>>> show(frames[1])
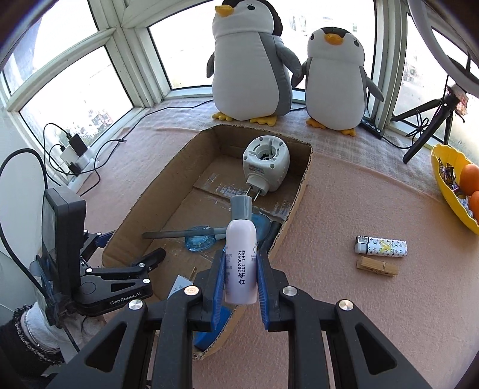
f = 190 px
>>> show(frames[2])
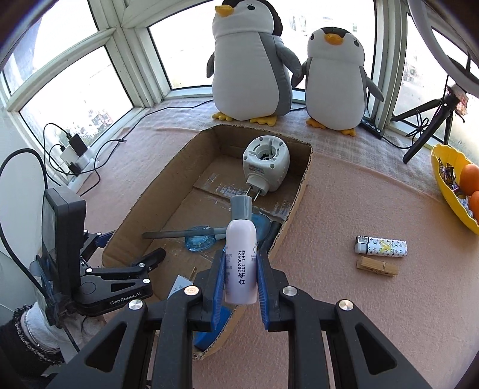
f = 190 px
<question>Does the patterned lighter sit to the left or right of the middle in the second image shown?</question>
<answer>right</answer>
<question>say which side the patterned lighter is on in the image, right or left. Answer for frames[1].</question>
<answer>right</answer>
